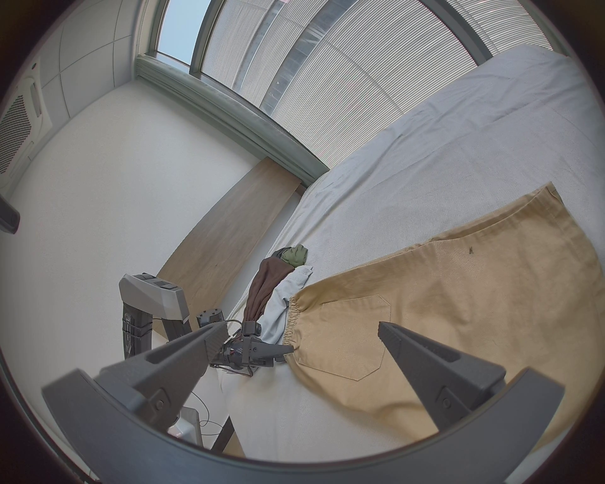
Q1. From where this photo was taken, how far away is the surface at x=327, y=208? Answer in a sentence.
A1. I'd say 26.8 inches.

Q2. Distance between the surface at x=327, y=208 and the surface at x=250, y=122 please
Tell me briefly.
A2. 39.7 inches or so.

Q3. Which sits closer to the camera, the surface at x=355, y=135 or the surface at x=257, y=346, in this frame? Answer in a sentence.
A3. The surface at x=257, y=346 is closer.

